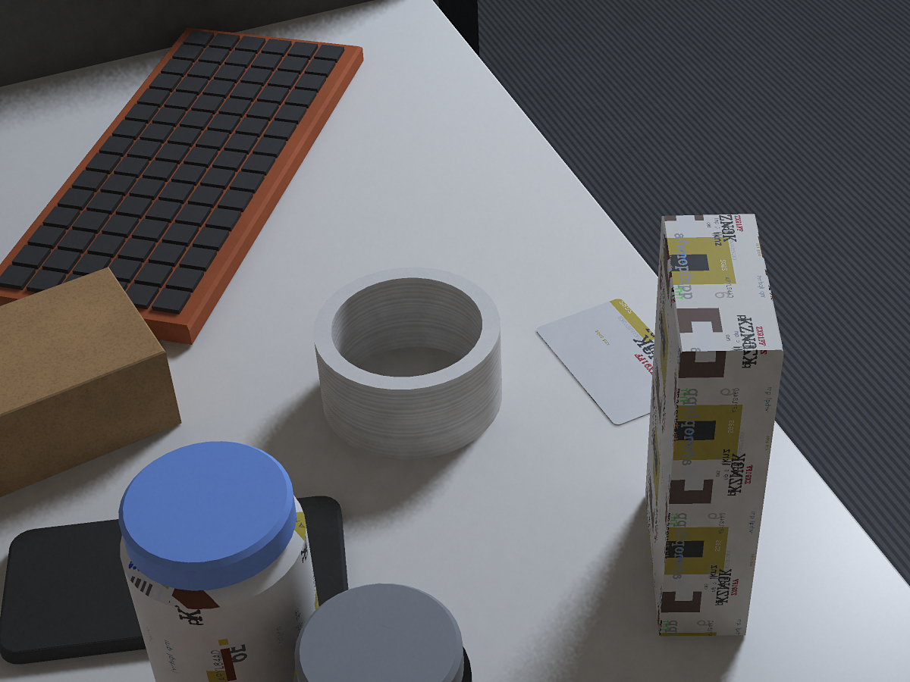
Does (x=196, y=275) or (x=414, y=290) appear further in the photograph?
(x=196, y=275)

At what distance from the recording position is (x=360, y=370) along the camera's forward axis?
739 millimetres

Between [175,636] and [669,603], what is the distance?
0.217m

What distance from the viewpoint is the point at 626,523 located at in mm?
722

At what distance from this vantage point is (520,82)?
99.54 inches

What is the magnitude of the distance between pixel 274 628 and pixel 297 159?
1.443 feet

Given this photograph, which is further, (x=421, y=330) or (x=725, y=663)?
(x=421, y=330)

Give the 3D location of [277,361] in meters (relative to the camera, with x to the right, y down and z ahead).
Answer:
(-0.095, 0.011, 0.819)

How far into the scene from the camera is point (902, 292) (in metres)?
2.087

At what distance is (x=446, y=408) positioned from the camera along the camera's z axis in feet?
2.433

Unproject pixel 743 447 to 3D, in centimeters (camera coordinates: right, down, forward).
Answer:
(11.2, 4.1, 59.2)

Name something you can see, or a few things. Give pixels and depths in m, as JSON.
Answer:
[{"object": "keyboard", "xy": [186, 175], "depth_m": 0.923}, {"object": "box", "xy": [710, 421], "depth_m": 0.583}]

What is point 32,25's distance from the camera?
1023mm

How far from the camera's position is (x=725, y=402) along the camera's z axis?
576mm

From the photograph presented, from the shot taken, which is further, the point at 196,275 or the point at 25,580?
the point at 196,275

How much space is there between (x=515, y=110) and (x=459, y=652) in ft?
1.711

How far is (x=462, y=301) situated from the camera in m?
0.786

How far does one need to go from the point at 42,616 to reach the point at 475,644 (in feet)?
0.640
